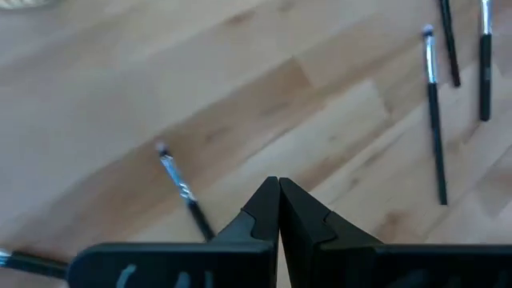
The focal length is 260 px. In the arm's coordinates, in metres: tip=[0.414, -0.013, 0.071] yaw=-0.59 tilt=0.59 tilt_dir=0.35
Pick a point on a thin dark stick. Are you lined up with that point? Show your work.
Thin dark stick: pixel (427, 32)
Where the gripper would land: (237, 186)
Offset right in the picture ≈ 0.167 m
Offset up in the picture ≈ 0.132 m
Picture right, in the arm's axes = (cos(yaw), sin(yaw)) = (cos(-0.59), sin(-0.59)) = (0.831, -0.556)
Picture up, in the arm's axes = (-sin(yaw), cos(yaw)) = (0.556, 0.831)
Move = offset right * picture right + offset up * picture up = 0.167 * (0.831, -0.556) + 0.132 * (0.556, 0.831) = (0.212, 0.017) m
Goal = tip + move = (0.414, -0.013) + (0.212, 0.017) = (0.626, 0.004) m
Distance to move = sqrt(0.212^2 + 0.017^2) = 0.213 m
Lined up (within 0.02 m)? 0.213 >= 0.02, so no
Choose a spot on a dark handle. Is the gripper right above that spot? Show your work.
Dark handle: pixel (486, 40)
Where the gripper would land: (237, 186)
Offset right in the picture ≈ 0.238 m
Offset up in the picture ≈ 0.135 m
Picture right, in the arm's axes = (cos(yaw), sin(yaw)) = (cos(-0.59), sin(-0.59)) = (0.831, -0.556)
Picture up, in the arm's axes = (-sin(yaw), cos(yaw)) = (0.556, 0.831)
Move = offset right * picture right + offset up * picture up = 0.238 * (0.831, -0.556) + 0.135 * (0.556, 0.831) = (0.273, -0.020) m
Goal = tip + move = (0.414, -0.013) + (0.273, -0.020) = (0.687, -0.033) m
Distance to move = sqrt(0.273^2 + (-0.020)^2) = 0.274 m
Lined up (within 0.02 m)? 0.274 >= 0.02, so no
